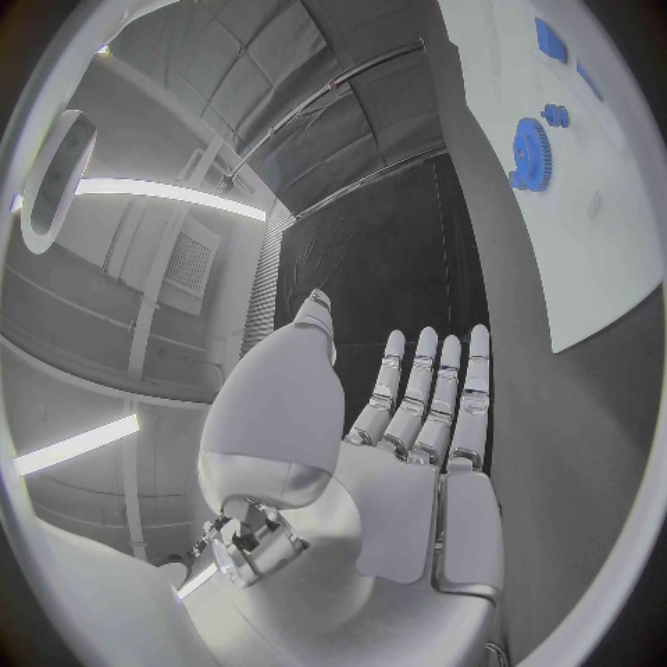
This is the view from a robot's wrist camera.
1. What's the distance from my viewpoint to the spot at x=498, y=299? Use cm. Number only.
27.6
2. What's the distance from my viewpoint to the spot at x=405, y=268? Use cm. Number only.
77.5
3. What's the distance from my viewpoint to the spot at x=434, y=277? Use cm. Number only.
69.5
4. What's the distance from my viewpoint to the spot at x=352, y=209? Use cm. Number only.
101.4
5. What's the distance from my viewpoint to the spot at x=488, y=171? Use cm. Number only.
25.8
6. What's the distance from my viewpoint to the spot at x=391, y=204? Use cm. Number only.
87.0
